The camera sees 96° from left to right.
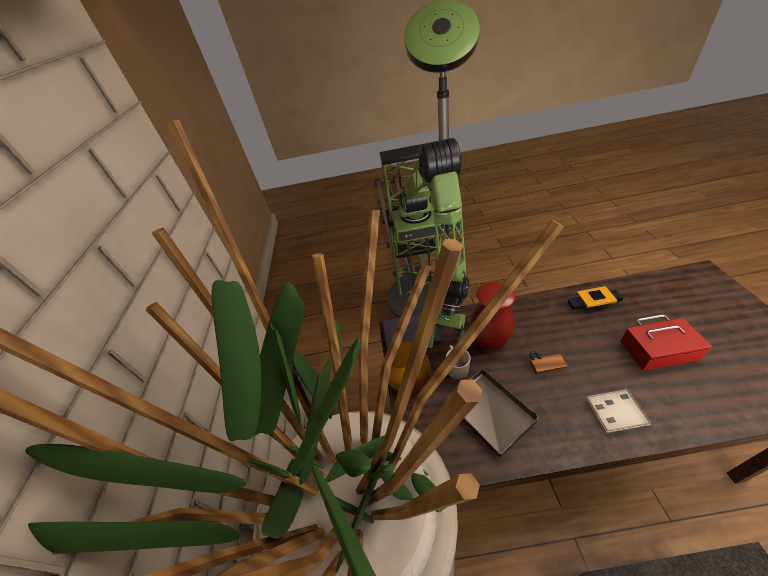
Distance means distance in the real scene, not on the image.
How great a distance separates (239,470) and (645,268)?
3011mm

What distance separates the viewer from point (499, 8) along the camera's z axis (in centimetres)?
423.1

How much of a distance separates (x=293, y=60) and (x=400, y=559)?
512.6cm

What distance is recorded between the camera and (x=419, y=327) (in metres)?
0.46

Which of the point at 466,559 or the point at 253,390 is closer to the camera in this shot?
the point at 253,390

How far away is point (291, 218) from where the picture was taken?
12.892ft

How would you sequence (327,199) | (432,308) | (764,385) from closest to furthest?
(432,308) → (764,385) → (327,199)

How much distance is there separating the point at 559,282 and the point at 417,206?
5.011 feet

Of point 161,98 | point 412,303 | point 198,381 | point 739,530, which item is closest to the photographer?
point 412,303

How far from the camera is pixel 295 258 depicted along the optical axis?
337.8 centimetres

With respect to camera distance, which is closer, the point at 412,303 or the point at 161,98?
the point at 412,303

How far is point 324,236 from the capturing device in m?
3.58

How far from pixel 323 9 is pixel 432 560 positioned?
5146mm

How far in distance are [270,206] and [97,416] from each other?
3.81 metres

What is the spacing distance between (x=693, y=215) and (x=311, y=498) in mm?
3756

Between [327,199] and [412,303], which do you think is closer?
[412,303]

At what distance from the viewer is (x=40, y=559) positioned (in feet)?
1.80

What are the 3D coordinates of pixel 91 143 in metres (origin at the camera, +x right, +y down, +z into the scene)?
(-0.691, -0.341, 0.811)

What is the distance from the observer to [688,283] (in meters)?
1.55

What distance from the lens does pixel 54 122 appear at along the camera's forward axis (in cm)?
72.3

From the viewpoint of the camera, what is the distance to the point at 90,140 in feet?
2.61

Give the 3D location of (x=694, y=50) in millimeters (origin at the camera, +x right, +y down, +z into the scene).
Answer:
(4358, -3334, 4819)

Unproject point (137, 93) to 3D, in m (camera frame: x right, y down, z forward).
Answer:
(-1.316, -1.039, 1.834)
